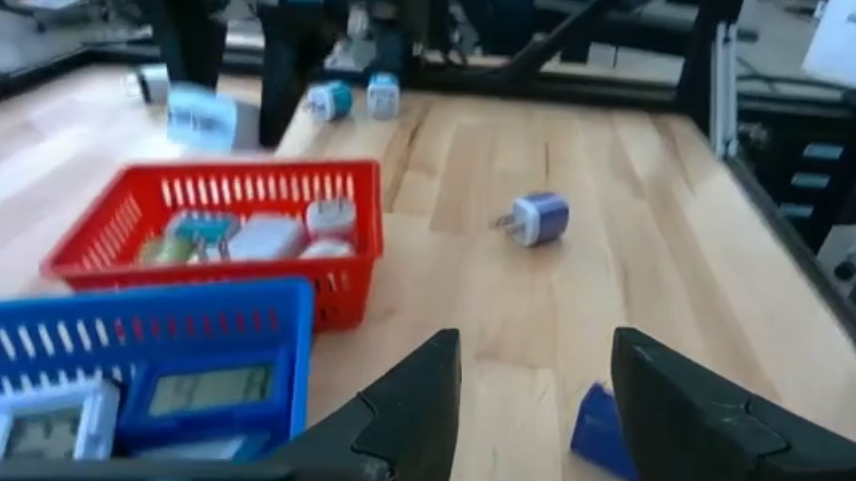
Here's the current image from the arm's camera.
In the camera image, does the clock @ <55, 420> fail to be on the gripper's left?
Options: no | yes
no
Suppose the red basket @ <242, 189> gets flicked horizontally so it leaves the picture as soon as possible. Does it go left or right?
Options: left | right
left
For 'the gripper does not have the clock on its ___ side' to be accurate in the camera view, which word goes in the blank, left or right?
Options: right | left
right
